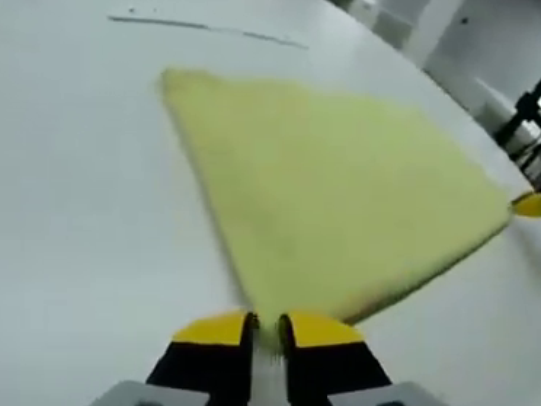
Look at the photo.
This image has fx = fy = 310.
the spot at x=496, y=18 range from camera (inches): 117.3
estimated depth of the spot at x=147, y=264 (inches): 5.2
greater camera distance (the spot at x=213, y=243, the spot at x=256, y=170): spot at x=256, y=170
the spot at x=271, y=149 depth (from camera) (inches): 8.4
